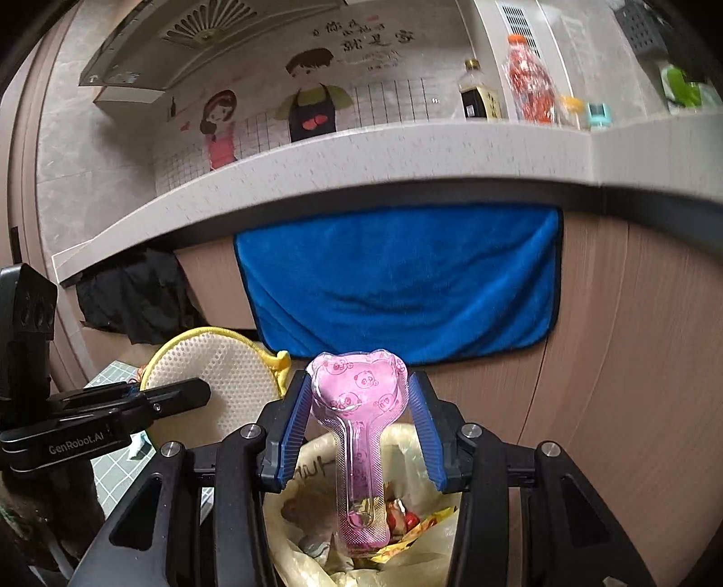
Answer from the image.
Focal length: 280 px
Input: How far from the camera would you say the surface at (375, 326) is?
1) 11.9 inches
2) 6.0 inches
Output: 1) 11.9 inches
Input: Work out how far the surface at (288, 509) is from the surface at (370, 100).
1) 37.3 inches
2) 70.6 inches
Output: 1) 37.3 inches
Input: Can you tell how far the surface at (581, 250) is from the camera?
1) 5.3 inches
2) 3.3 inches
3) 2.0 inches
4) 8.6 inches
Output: 4) 8.6 inches
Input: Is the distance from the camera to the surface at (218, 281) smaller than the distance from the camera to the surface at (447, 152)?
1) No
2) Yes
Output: 1) No
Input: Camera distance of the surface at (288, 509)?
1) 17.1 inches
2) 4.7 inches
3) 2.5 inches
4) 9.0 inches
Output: 4) 9.0 inches
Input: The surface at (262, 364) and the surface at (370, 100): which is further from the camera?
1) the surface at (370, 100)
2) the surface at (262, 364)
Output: 1) the surface at (370, 100)
